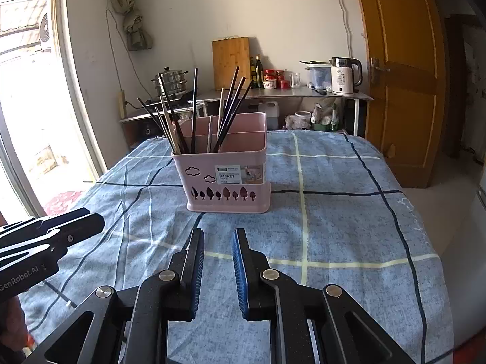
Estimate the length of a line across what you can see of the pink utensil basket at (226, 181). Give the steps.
True size ≈ 13.9 cm
Opposite edges: (176, 167), (265, 162)
Size in pixels = √((265 − 176)² + (167 − 162)²) = 89 px
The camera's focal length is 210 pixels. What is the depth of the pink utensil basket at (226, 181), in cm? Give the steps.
Depth = focal length × true size / size in pixels = 210 × 13.9 / 89 = 32.8 cm
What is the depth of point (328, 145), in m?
0.50
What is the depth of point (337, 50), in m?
1.16
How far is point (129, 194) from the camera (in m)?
0.44
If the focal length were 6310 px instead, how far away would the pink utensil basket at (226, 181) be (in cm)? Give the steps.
Depth = focal length × true size / size in pixels = 6310 × 13.9 / 89 = 985.5 cm
